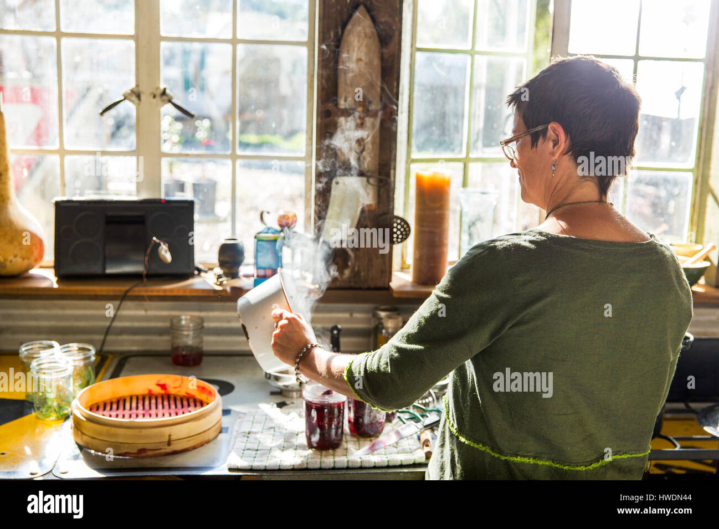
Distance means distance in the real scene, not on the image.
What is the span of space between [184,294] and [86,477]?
82 cm

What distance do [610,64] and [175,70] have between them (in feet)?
5.56

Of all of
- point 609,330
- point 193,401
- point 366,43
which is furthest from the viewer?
point 366,43

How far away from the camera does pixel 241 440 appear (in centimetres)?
174

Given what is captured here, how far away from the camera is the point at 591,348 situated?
1.08m

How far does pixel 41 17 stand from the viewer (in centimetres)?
234

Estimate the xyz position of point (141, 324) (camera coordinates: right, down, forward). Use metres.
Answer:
(-0.76, 0.21, 2.37)

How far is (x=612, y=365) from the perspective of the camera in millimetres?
1104

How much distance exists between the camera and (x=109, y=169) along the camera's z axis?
2.44 m

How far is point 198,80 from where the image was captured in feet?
7.94

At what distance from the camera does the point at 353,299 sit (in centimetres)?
235

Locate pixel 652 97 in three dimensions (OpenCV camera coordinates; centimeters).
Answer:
(107, -61, 249)

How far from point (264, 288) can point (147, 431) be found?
46 centimetres

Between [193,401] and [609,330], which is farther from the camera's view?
[193,401]

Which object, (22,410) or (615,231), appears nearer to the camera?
(615,231)

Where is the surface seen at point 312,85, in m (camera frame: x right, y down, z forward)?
(-0.17, -0.64, 2.44)

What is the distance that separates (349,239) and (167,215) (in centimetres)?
62

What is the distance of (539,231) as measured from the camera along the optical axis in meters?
1.09

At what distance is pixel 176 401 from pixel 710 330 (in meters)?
1.86

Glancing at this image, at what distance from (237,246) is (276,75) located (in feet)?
2.08

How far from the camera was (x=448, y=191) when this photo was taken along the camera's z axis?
2.28 metres

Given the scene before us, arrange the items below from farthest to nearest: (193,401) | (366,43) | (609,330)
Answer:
(366,43), (193,401), (609,330)

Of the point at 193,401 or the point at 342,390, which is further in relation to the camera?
the point at 193,401
